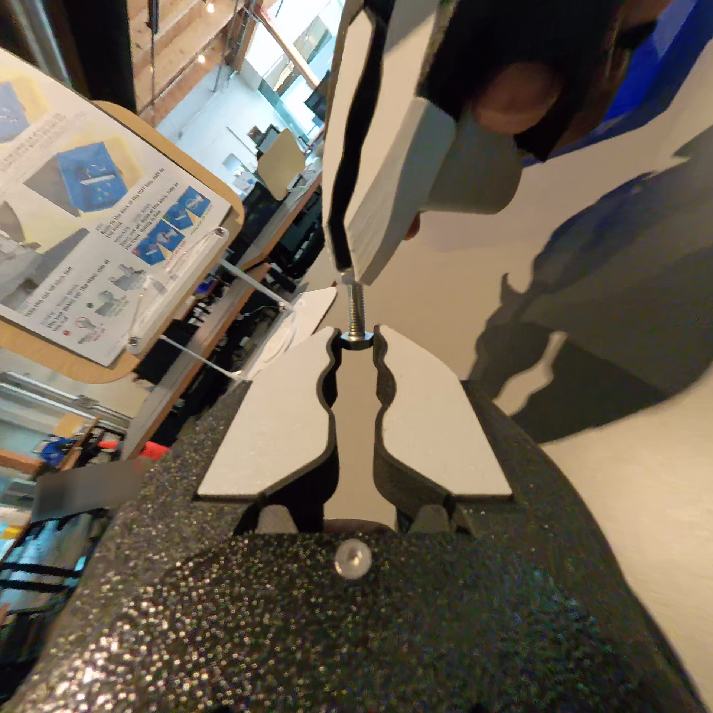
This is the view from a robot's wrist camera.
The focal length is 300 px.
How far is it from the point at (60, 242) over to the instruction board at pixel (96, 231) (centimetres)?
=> Looks like 4.1 cm.
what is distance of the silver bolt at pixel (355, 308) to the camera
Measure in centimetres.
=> It's roughly 12.6 cm from the lens.
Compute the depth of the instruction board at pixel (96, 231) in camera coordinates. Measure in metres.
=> Somewhere near 0.385 m.
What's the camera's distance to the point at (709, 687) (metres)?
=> Around 0.081 m.
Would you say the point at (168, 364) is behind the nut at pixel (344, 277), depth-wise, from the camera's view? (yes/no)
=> Yes
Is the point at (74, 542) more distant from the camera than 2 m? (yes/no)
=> Yes
